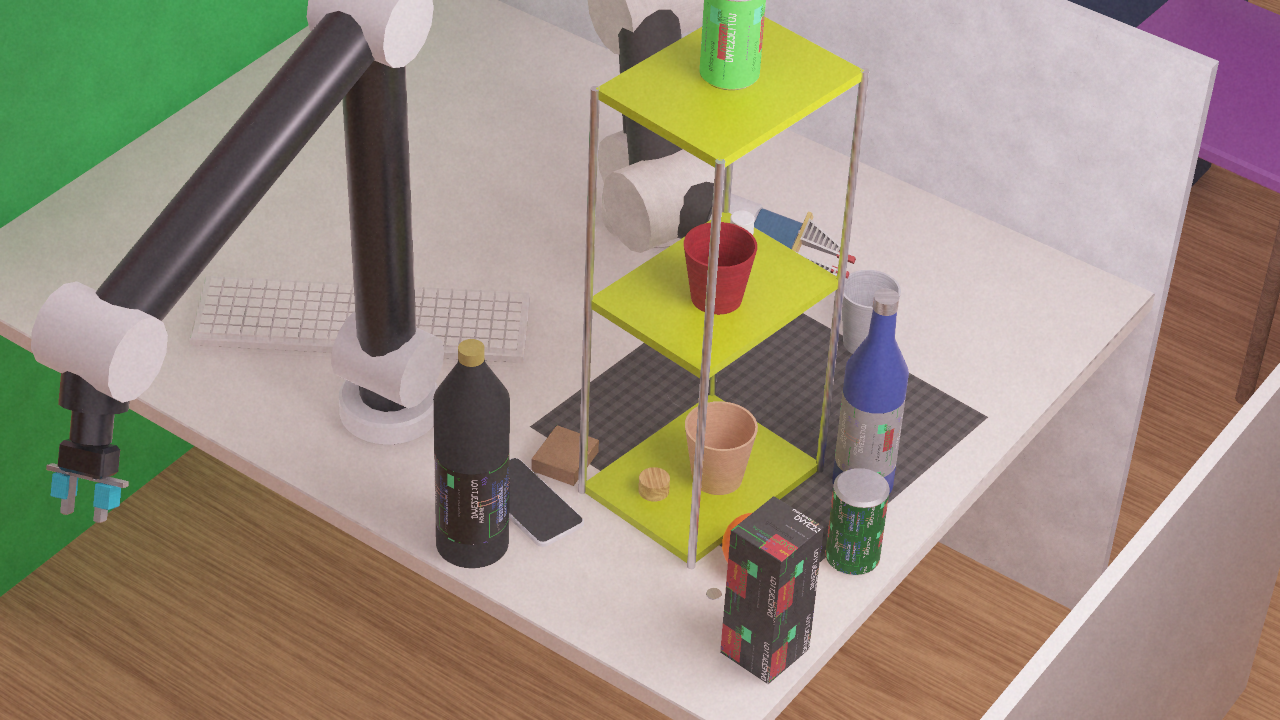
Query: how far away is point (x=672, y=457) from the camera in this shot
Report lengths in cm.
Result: Relative to the camera, point (x=672, y=457) sits at a depth of 329 cm.
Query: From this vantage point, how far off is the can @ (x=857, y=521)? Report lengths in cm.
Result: The can @ (x=857, y=521) is at a depth of 310 cm.
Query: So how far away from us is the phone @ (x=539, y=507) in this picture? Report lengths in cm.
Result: Seen from the camera, the phone @ (x=539, y=507) lies at a depth of 322 cm.
